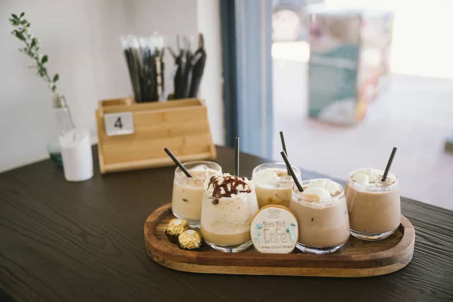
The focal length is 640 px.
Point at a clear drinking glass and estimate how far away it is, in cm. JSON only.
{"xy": [320, 221], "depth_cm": 87.8}
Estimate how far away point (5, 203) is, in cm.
111.8
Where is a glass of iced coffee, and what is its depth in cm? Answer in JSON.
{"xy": [228, 212], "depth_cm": 89.5}
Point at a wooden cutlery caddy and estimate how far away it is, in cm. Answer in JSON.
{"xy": [151, 134], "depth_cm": 125.7}
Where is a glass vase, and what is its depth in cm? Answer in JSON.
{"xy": [59, 128], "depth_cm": 128.9}
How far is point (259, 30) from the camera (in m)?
1.526
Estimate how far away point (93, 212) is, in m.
1.069
